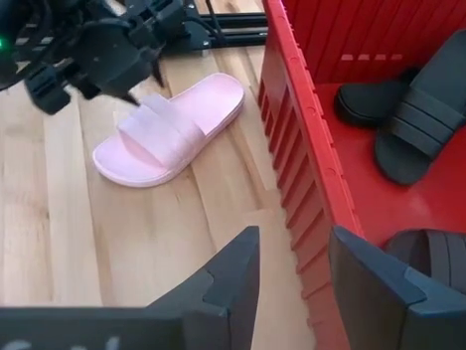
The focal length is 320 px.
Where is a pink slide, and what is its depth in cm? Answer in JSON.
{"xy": [169, 128], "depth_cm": 43.3}
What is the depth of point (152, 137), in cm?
42.9
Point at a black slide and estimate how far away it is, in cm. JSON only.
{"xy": [427, 118], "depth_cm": 46.1}
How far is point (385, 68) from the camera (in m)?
0.577
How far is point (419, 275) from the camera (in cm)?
6.9
